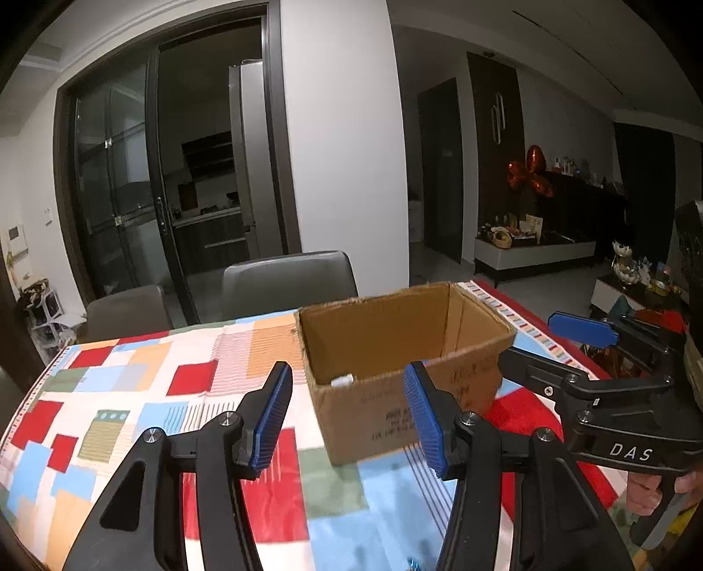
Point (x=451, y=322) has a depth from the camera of 39.9 cm.
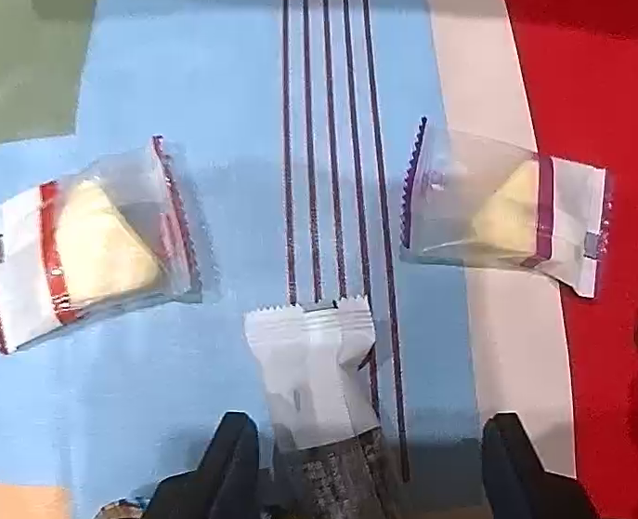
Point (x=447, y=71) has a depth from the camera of 17.3 cm.
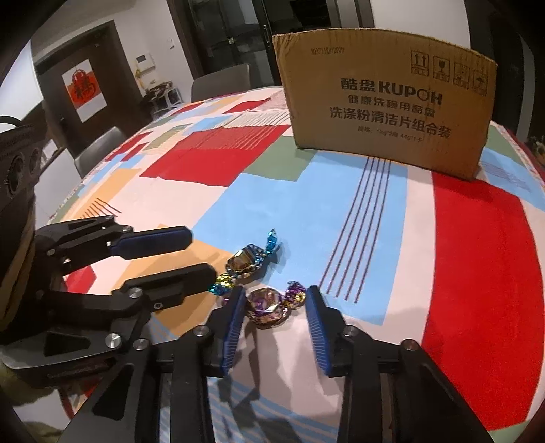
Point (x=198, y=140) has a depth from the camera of 37.0 cm.
